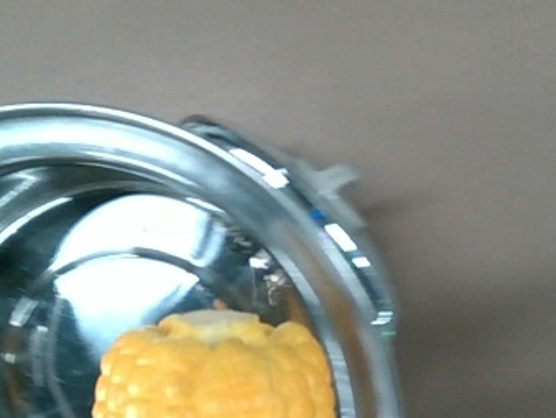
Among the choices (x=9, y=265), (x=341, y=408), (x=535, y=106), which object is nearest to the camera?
(x=341, y=408)

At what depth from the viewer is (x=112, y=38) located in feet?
1.162

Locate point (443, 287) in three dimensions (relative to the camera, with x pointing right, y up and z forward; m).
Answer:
(0.088, -0.042, 0.338)

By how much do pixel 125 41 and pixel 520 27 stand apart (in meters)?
0.207

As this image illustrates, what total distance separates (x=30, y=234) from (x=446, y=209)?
8.13 inches

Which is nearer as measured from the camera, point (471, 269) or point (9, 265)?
point (9, 265)

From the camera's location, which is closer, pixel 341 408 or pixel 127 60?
pixel 341 408

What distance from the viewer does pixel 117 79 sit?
354 mm

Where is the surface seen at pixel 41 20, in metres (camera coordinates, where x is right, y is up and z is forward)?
(-0.129, 0.102, 0.357)

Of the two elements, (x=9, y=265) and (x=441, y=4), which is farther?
(x=441, y=4)

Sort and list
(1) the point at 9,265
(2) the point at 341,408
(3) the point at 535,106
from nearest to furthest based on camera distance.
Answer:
(2) the point at 341,408 → (1) the point at 9,265 → (3) the point at 535,106

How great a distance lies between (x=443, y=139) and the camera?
0.340m

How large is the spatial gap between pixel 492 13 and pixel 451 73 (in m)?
0.036

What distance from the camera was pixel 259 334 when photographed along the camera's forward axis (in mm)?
130

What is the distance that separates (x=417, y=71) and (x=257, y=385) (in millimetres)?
259

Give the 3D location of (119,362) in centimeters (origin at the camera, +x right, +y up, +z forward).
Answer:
(-3.1, -3.0, 12.3)

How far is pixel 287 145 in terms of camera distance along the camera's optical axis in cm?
34.5

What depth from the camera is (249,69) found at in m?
0.348

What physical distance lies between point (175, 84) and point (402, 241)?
148 millimetres

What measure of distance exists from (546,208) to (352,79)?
12.2 cm

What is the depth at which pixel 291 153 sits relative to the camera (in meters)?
0.345

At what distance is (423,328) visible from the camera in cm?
33.9

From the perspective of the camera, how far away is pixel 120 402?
118 mm
